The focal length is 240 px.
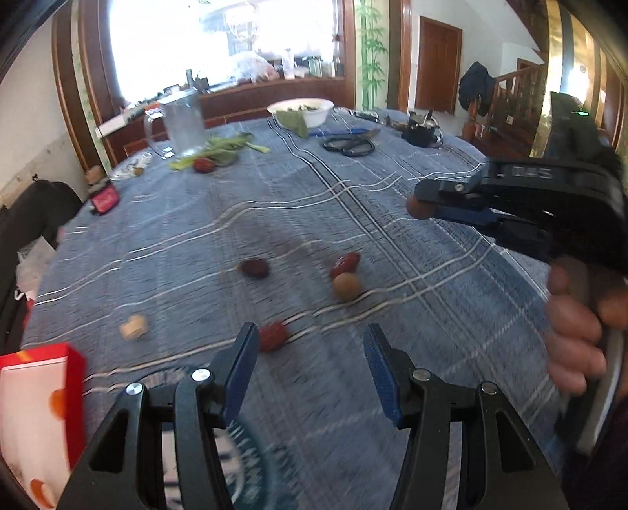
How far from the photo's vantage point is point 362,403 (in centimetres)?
13.6

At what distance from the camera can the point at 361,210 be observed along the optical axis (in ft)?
0.87

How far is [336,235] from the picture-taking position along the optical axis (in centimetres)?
24.2

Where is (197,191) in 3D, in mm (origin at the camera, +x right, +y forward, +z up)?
(-166, 315, 109)

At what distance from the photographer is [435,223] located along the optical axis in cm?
25.0

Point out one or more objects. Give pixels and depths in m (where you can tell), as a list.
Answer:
- red date [272, 336]: 0.160 m
- dark pot [420, 132]: 0.382 m
- tan round fruit [346, 286]: 0.181 m
- glass jug [183, 124]
- pale cut chunk [134, 326]: 0.162 m
- red tray [59, 357]

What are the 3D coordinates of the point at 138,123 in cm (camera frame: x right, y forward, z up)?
(-77.6, 73.5, 64.0)

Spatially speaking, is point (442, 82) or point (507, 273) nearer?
point (507, 273)

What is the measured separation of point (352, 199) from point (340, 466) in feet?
0.86

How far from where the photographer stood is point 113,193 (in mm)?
328

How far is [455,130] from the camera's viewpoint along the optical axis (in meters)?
2.71

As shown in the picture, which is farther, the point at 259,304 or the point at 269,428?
the point at 259,304

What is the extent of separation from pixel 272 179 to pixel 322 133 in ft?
0.65

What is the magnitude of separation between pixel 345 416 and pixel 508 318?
16.5cm

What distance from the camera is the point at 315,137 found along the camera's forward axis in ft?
1.42

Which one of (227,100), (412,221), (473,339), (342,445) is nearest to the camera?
(342,445)

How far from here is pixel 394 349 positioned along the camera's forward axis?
0.297ft

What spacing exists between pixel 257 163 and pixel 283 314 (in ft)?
0.94
